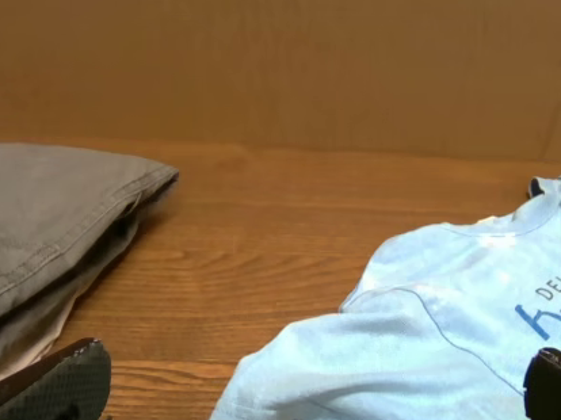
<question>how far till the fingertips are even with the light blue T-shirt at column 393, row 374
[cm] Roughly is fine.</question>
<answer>14 centimeters</answer>
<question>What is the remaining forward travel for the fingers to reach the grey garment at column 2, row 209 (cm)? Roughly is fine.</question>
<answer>20 centimeters</answer>
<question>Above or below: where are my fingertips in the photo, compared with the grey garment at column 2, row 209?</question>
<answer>below</answer>
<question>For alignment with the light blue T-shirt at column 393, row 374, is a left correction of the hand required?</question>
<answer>no</answer>
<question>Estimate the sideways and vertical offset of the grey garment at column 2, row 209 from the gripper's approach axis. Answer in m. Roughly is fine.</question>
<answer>0.23 meters left, 0.06 meters down</answer>
